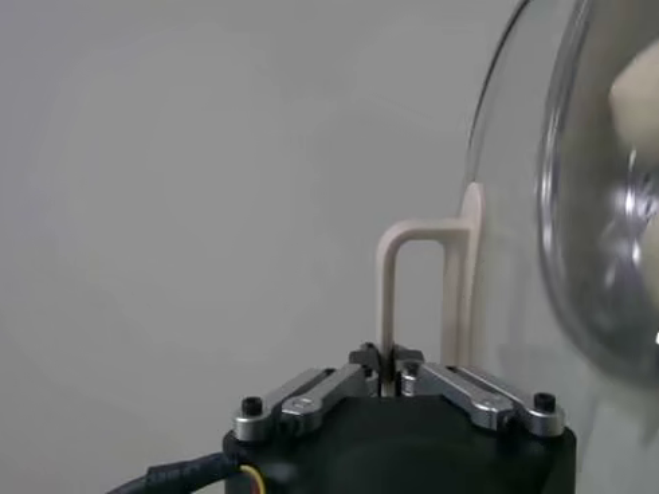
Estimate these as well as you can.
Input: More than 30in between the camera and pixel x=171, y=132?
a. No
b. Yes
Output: a
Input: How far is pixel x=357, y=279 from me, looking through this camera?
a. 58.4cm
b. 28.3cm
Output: a
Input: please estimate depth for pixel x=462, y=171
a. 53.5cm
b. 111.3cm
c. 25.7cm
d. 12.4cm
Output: a
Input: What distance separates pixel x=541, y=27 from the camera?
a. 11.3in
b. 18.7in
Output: b
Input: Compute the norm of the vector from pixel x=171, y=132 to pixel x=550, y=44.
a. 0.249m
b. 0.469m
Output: b
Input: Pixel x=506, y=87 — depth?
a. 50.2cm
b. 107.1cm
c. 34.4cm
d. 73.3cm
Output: a
